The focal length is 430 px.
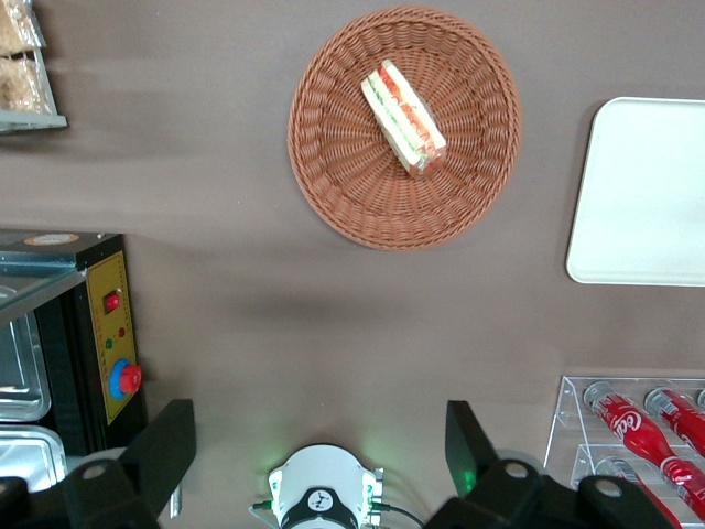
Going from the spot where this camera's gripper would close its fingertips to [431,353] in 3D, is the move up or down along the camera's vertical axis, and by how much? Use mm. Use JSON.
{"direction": "down", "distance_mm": 82}

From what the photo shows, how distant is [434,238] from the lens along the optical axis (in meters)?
0.582

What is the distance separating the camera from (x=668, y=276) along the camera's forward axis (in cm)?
65.4

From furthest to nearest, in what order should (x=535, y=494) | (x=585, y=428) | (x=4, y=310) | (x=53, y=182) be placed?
(x=585, y=428), (x=53, y=182), (x=4, y=310), (x=535, y=494)

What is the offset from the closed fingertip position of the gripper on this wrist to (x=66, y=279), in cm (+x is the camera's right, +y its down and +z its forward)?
(-31.7, -4.2, 32.0)

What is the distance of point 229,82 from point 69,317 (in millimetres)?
361

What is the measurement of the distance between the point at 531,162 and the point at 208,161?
1.485 feet

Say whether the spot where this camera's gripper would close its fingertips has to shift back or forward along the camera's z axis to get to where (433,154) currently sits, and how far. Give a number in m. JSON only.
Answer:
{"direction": "forward", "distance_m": 0.313}

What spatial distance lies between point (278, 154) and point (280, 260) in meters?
0.153

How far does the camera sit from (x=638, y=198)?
24.26 inches

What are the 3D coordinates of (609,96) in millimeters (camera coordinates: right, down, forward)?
(344, -236, 575)

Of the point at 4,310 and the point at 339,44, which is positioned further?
the point at 339,44

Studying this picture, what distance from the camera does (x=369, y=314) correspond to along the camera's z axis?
2.192ft

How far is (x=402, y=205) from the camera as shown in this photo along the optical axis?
0.605 metres

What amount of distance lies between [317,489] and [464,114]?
0.585 metres

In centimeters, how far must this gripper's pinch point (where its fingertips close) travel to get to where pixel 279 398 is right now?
58.3

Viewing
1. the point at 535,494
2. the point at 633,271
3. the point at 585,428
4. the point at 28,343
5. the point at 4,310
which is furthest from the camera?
the point at 585,428

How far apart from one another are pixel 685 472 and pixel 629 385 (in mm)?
173

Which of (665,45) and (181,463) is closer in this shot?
(181,463)

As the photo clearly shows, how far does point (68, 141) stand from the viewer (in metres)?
0.581

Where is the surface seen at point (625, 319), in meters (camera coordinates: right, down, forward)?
(0.431, 0.078, 0.678)

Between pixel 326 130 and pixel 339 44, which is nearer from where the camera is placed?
pixel 339 44

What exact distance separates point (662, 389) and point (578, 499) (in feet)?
2.588

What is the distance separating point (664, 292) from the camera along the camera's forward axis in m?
0.665

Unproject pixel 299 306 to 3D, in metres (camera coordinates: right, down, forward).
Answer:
(-0.087, 0.057, 0.662)

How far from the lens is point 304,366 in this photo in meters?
0.694

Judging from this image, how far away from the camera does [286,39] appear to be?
1.796 feet
